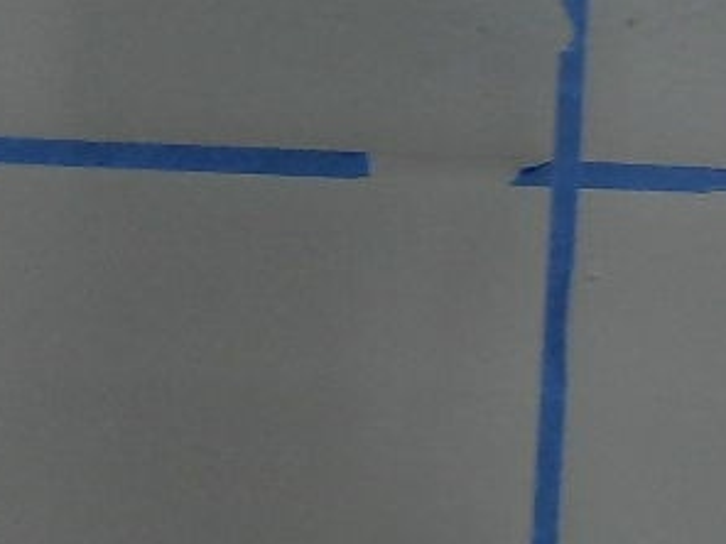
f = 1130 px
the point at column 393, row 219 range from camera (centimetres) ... 42
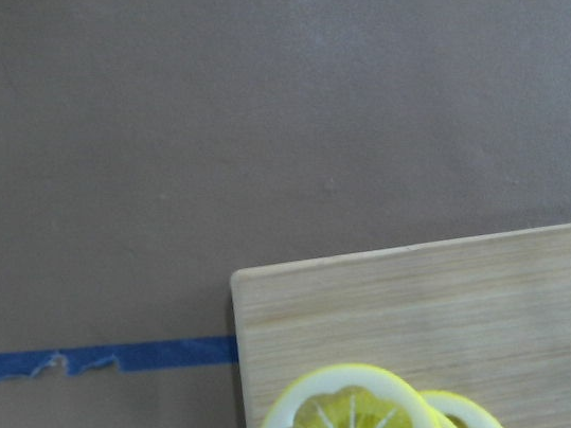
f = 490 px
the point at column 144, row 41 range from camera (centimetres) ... 21
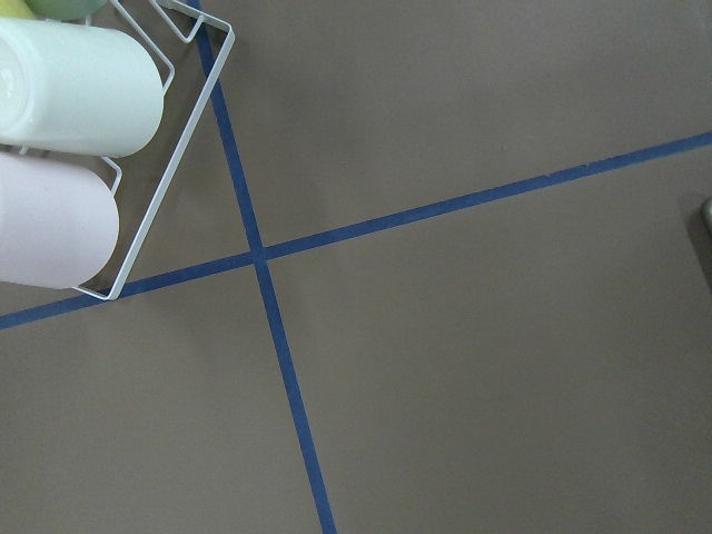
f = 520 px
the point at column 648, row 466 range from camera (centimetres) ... 39
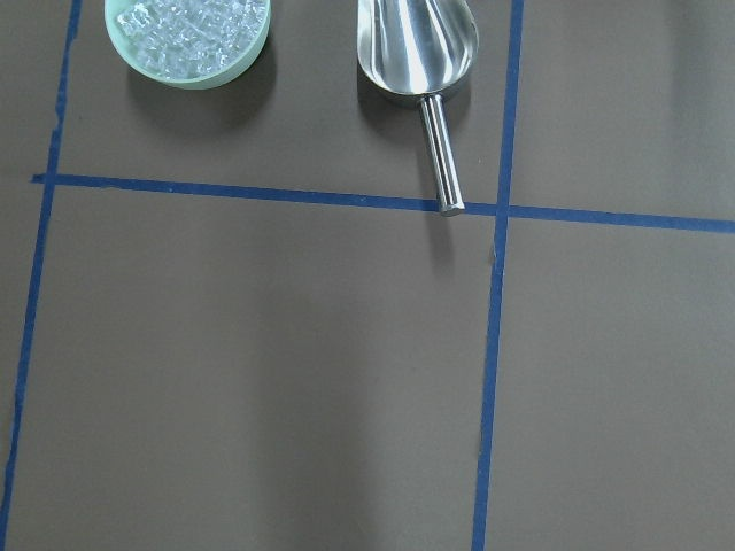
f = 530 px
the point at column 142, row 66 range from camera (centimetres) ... 43
